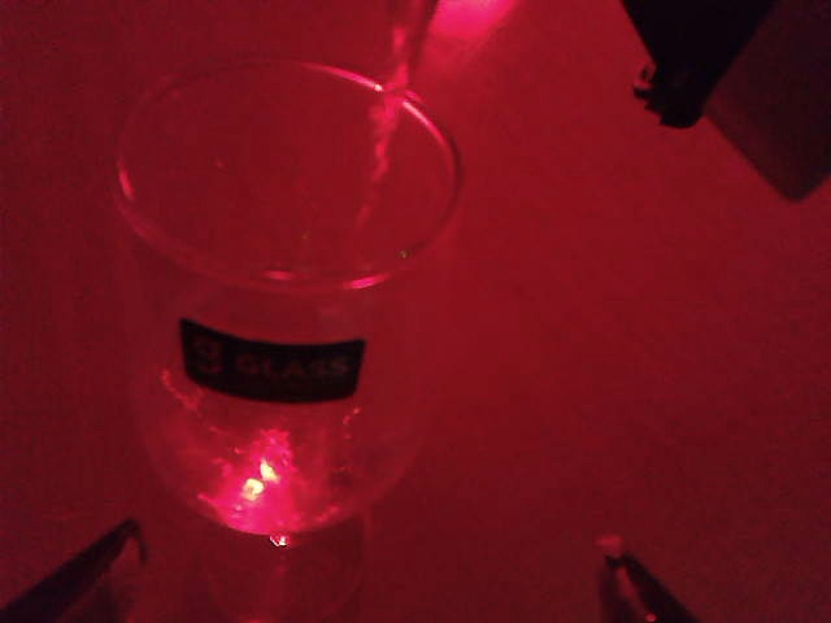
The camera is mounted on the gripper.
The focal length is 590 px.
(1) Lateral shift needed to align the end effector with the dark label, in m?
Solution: left 0.017 metres
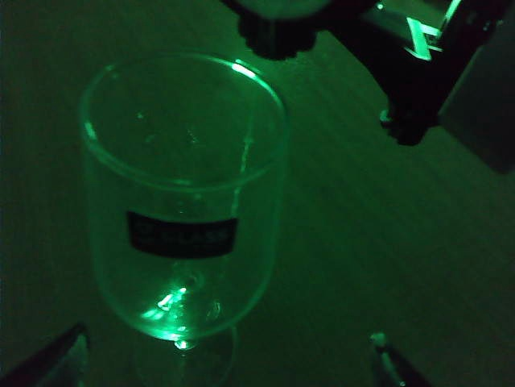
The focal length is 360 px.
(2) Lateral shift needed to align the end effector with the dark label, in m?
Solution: left 0.014 metres
